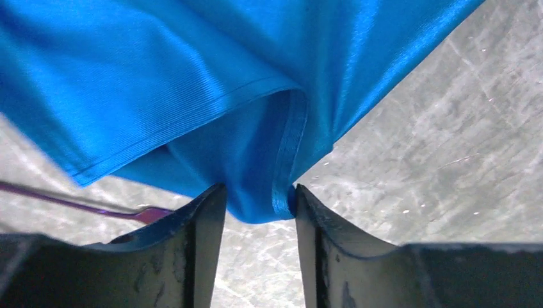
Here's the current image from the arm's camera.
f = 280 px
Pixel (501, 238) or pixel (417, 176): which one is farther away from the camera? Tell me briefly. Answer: The farther one is pixel (501, 238).
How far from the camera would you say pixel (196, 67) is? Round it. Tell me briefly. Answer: Close to 0.11 m.
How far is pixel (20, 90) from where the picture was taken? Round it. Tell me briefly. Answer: 0.13 m or so.
